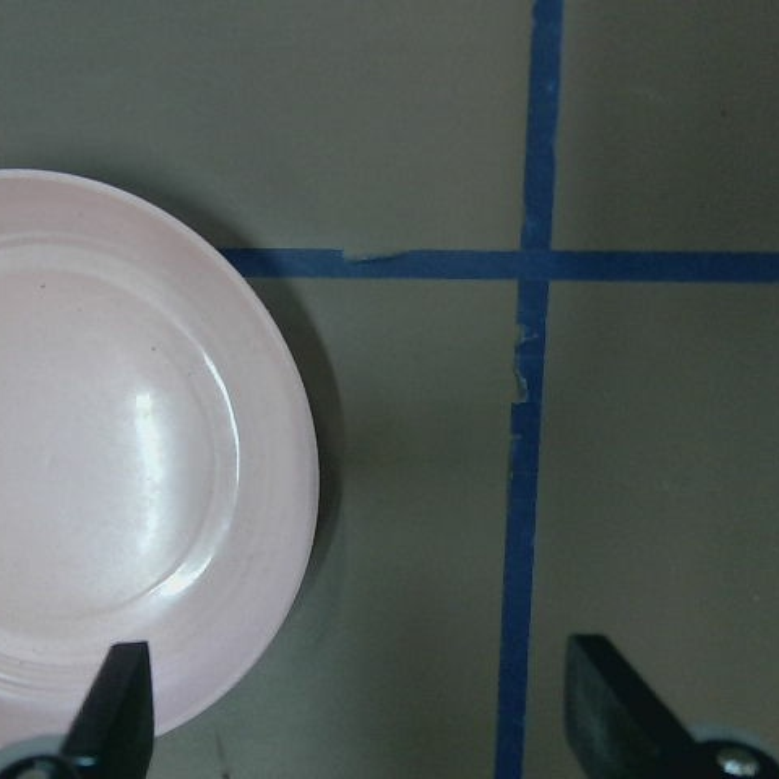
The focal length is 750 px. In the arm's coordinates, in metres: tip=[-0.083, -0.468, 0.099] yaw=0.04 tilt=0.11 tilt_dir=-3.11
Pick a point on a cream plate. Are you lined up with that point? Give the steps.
Cream plate: at (44, 453)
Spot straight below the gripper: (366, 523)
Error right in the image ≈ -0.116 m
Error up in the image ≈ 0.025 m
Image right, in the arm's axes = (cos(yaw), sin(yaw)) = (cos(0.04), sin(0.04)) = (0.999, 0.040)
Image up, in the arm's axes = (-sin(yaw), cos(yaw)) = (-0.040, 0.999)
Move = error right × image right + error up × image up = -0.116 × (0.999, 0.040) + 0.025 × (-0.040, 0.999) = (-0.117, 0.020) m
New position = tip + move = (-0.083, -0.468) + (-0.117, 0.020) = (-0.200, -0.448) m
Distance to move = √((-0.117)² + 0.020²) = 0.119 m
Lined up (within 0.02 m)? 0.119 ≥ 0.02, so no
